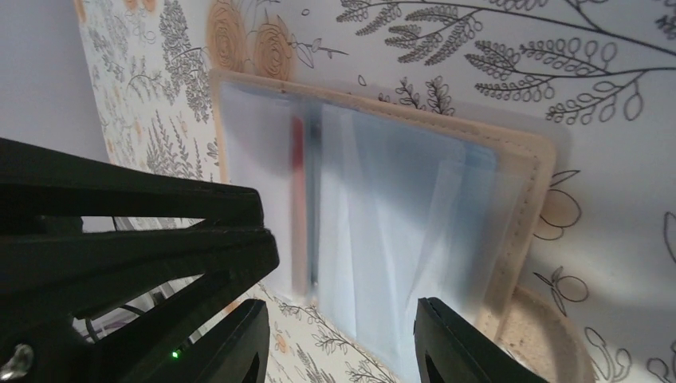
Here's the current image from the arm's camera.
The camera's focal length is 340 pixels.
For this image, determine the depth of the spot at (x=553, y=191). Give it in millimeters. The depth is 80 millimeters.
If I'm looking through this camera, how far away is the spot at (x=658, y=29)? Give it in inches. Its depth is about 2.4 inches.
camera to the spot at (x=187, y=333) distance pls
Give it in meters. Roughly 0.101 meters from the viewpoint.
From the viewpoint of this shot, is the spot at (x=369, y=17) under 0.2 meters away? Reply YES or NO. YES.
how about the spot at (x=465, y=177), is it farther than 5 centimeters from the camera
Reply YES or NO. YES.
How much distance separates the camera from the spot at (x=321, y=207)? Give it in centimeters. Estimated at 13.6 centimeters.
